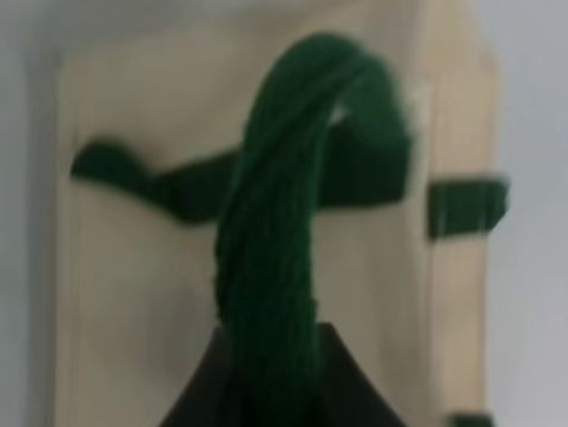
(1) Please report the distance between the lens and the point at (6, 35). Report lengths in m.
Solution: 0.31 metres
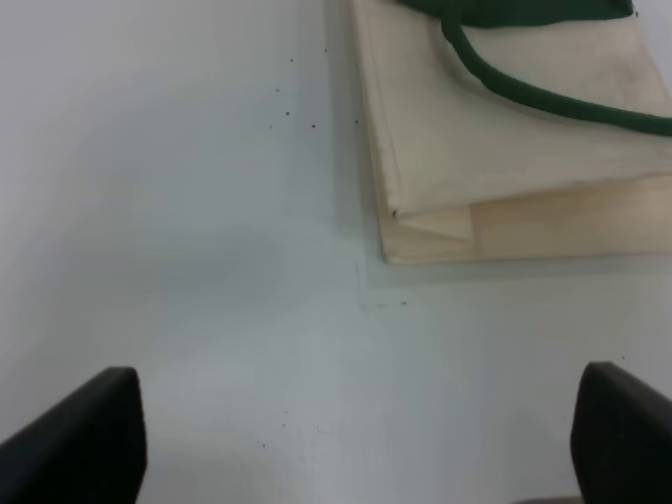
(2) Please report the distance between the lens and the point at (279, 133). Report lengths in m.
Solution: 0.46 metres
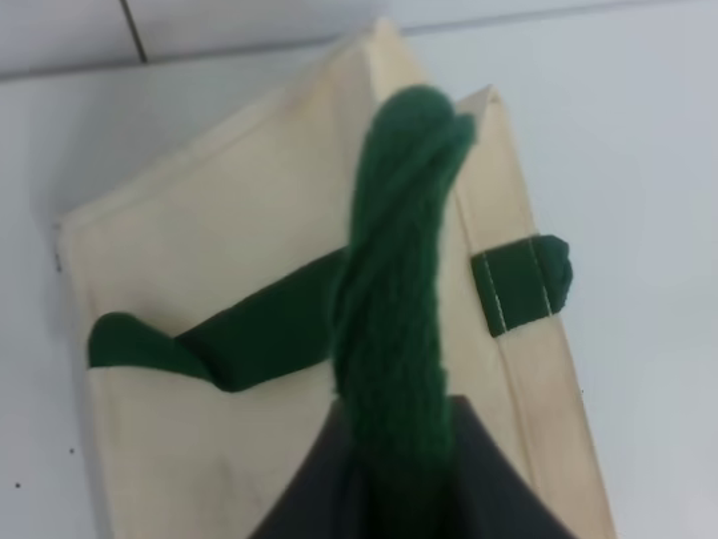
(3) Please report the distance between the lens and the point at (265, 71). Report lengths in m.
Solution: 0.34 metres
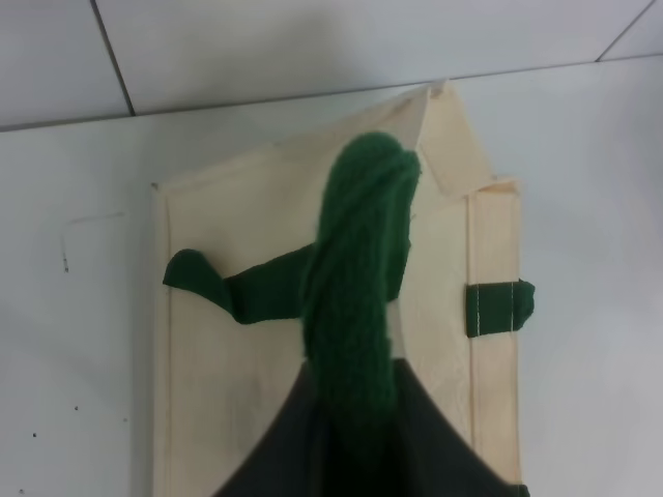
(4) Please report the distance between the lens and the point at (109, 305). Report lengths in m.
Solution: 0.34 metres
